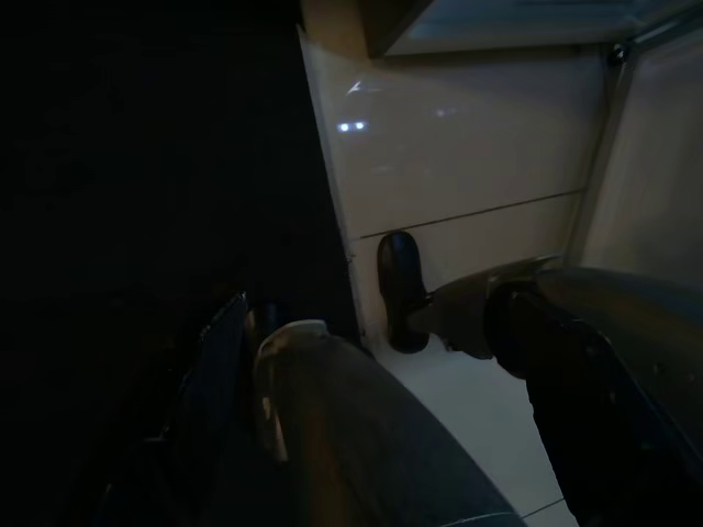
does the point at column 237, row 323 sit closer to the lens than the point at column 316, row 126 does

Yep

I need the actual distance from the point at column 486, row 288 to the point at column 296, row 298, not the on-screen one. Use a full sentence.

The distance separating the point at column 486, row 288 and the point at column 296, row 298 is roughly 12.0 inches.

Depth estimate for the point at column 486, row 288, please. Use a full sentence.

As far as I can tell, the point at column 486, row 288 is 14.6 inches from the camera.

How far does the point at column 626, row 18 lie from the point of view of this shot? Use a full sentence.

The camera is separated from the point at column 626, row 18 by 27.6 inches.

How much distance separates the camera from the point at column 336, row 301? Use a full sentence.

The camera is separated from the point at column 336, row 301 by 24.7 inches.

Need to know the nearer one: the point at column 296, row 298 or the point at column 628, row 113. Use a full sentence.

Of the point at column 296, row 298 and the point at column 628, row 113, nearest the camera position is the point at column 296, row 298.

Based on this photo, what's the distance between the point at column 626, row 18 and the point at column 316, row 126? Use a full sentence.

The point at column 626, row 18 and the point at column 316, row 126 sit about 21.3 inches from each other.

